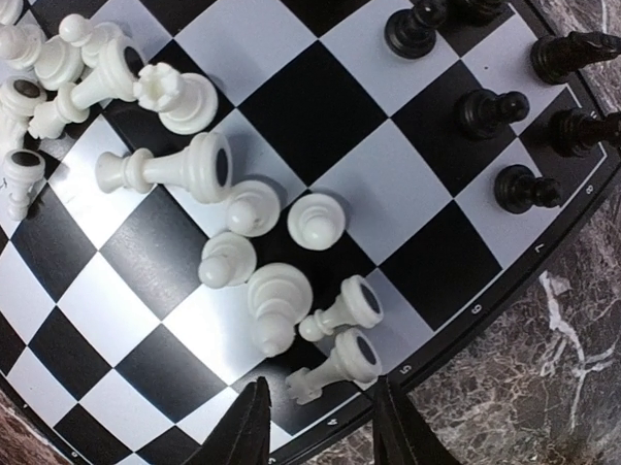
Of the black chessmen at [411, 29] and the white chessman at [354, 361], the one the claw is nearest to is the white chessman.
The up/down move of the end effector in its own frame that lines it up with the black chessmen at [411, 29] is 3.8 in up.
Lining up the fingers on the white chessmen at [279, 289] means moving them 0.5 in to the left and 1.1 in up.
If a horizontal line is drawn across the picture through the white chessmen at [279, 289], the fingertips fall below it.
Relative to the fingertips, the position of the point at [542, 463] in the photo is lower.
